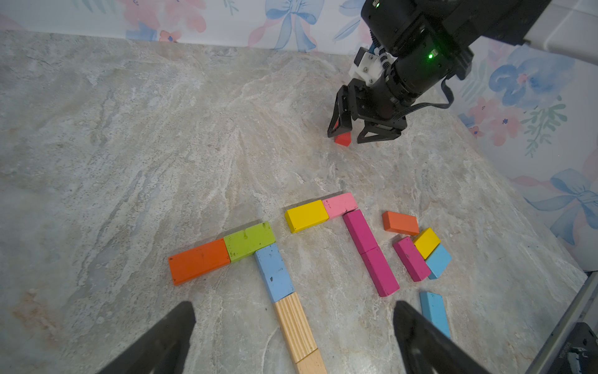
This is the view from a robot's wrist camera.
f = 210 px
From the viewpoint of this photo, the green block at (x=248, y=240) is 25.6cm away.
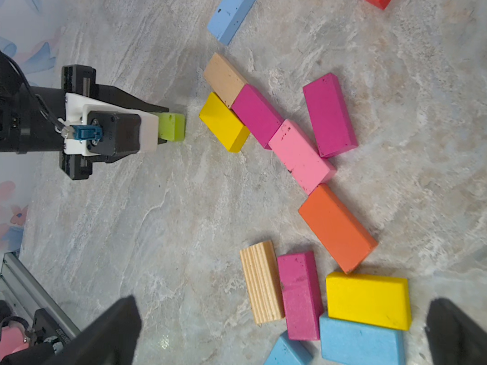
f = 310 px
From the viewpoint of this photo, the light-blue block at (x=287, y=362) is 24.6cm away.
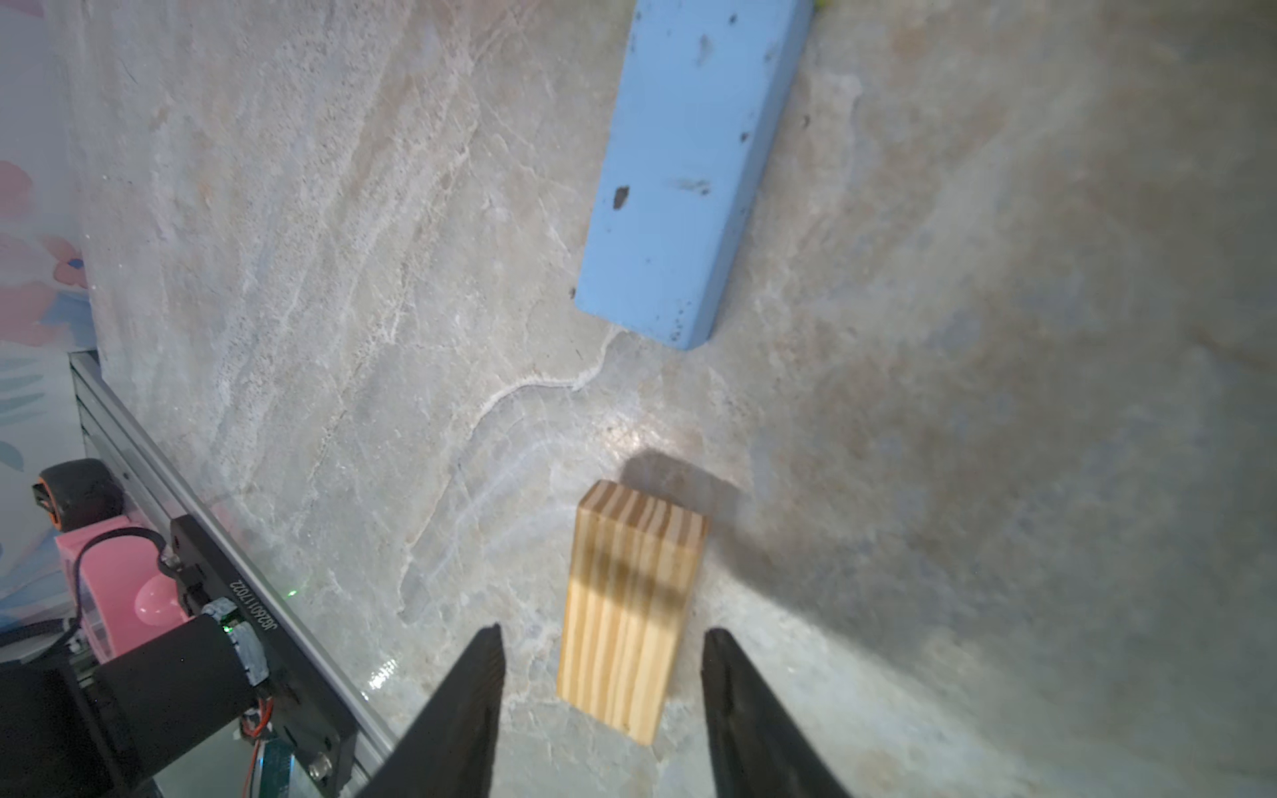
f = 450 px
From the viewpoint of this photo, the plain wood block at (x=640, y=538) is 10.2cm away.
